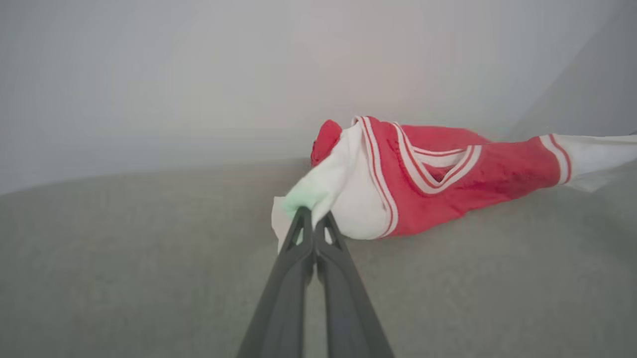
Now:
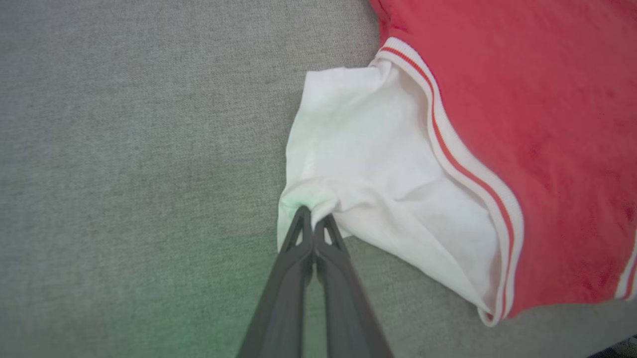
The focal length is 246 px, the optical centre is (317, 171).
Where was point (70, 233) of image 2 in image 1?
out of view
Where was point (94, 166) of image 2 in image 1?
out of view
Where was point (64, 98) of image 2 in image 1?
out of view
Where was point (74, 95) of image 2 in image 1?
out of view
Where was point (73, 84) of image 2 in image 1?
out of view
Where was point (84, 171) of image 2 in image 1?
out of view
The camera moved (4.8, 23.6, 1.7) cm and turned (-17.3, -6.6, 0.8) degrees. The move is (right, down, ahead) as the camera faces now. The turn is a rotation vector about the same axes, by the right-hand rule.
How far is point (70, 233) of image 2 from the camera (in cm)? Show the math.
Match in image 1: out of view, so can't triangulate
Depth ≈ 10.3 cm
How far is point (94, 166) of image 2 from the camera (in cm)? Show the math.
Match in image 1: out of view, so can't triangulate
Depth ≈ 11.2 cm
